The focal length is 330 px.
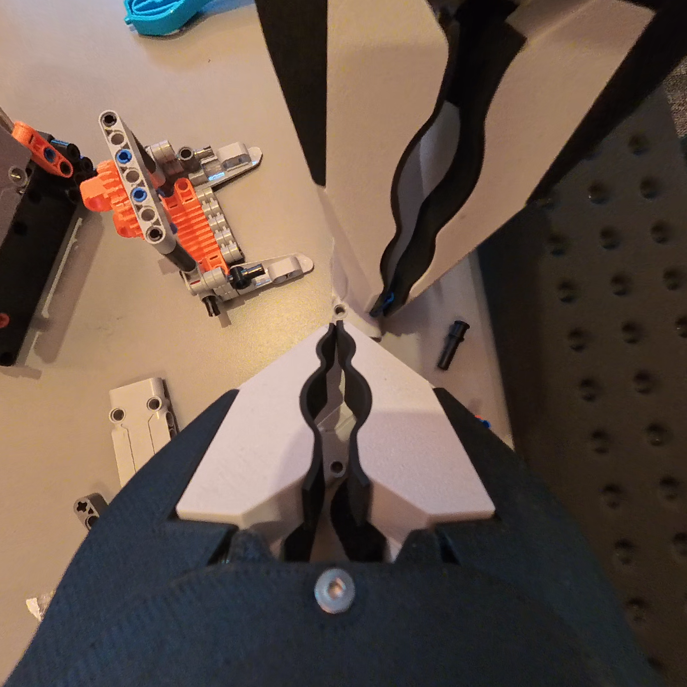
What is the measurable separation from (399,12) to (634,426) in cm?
16.3

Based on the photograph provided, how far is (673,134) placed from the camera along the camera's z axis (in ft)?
0.532

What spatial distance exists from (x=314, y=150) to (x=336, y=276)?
0.084 metres

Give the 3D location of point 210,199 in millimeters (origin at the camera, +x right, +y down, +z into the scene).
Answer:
(-65, -69, 164)

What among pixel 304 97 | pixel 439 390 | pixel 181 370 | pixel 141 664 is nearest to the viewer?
pixel 141 664

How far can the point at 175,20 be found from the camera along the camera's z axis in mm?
181

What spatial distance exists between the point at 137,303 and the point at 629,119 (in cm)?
24.9

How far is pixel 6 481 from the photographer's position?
14.5 cm

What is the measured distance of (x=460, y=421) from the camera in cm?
8.4

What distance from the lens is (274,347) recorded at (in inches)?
6.29

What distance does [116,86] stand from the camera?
7.13 inches

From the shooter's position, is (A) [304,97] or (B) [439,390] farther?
(B) [439,390]

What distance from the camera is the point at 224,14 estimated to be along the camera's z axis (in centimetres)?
19.0

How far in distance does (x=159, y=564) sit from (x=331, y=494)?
0.103 meters

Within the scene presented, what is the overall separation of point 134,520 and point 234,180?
0.164 metres

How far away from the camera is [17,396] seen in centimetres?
15.2

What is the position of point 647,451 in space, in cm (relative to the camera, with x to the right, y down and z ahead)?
(12.5, 4.5, 13.6)

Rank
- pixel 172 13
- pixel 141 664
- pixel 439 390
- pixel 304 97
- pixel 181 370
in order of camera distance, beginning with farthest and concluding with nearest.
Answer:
pixel 172 13 > pixel 181 370 > pixel 439 390 > pixel 304 97 > pixel 141 664

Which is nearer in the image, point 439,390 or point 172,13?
point 439,390

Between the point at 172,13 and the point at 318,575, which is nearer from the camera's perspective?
the point at 318,575

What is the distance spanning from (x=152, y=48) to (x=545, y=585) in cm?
27.4

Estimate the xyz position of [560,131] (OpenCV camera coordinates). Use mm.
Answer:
(51, -50, 82)

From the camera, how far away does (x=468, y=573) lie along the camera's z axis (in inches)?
1.95
